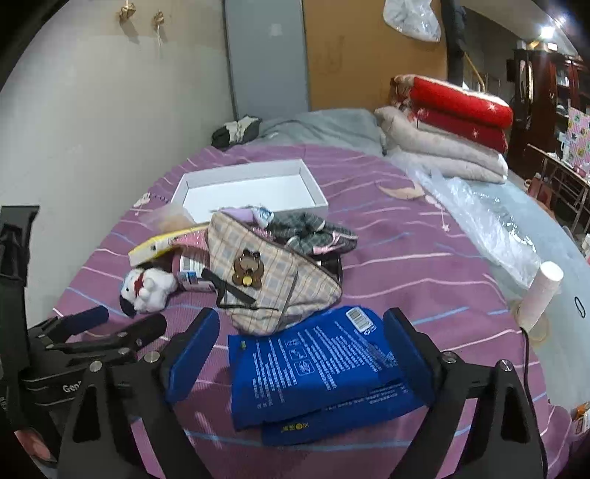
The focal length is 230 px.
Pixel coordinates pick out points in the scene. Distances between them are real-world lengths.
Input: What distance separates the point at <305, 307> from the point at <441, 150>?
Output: Approximately 0.841 metres.
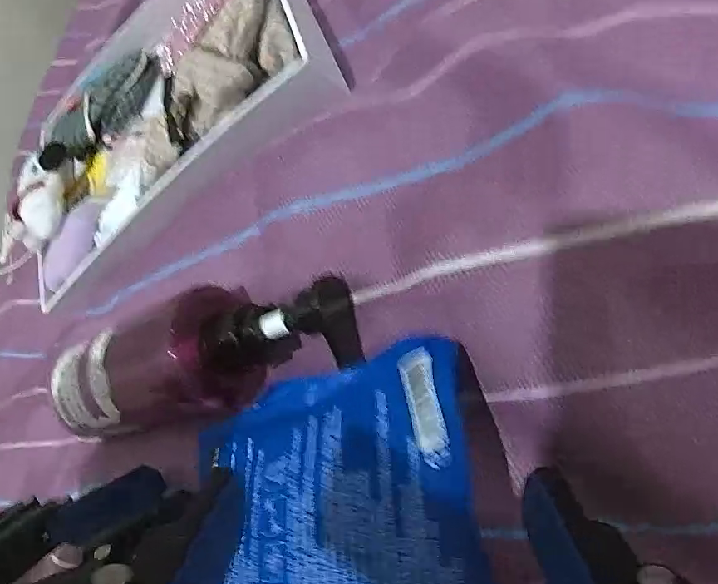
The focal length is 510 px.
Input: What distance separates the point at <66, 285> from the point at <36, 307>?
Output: Approximately 0.088 metres.
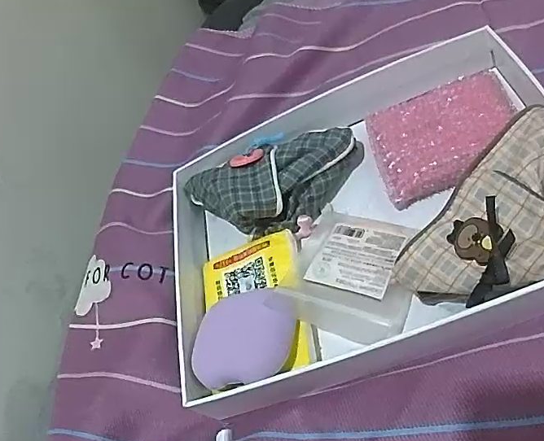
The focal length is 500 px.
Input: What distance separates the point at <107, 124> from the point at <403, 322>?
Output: Approximately 0.519 metres.
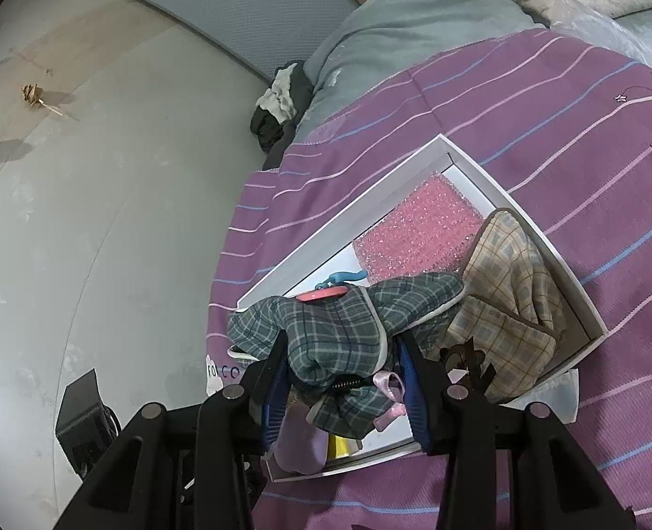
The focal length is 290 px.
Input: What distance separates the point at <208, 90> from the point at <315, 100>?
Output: Approximately 0.369 metres.
